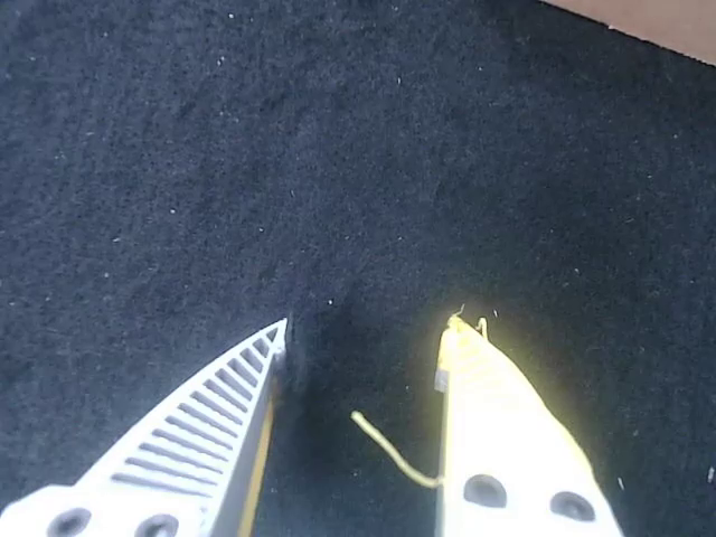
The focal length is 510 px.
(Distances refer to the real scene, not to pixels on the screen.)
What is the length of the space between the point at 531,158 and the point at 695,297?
6.9cm

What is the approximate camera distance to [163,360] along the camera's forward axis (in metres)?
0.159

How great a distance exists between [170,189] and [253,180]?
0.027 m

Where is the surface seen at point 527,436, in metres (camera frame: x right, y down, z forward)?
(0.031, 0.030, 0.089)

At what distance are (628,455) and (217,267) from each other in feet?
0.458

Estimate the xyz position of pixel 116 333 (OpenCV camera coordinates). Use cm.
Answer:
(-7.2, 2.2, 16.0)

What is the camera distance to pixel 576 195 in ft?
0.564

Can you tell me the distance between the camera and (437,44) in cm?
18.3

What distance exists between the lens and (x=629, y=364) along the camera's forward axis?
0.161 meters

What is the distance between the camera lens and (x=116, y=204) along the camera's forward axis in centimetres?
16.9

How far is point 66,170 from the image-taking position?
17.0 centimetres

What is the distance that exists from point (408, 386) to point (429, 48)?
0.386 ft

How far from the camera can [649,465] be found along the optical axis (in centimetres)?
15.5

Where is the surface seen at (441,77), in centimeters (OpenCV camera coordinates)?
(3.4, -6.5, 18.0)

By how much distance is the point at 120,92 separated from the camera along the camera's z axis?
176 mm

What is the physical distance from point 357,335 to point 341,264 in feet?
0.076

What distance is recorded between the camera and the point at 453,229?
0.551 feet

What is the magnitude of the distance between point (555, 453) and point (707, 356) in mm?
112
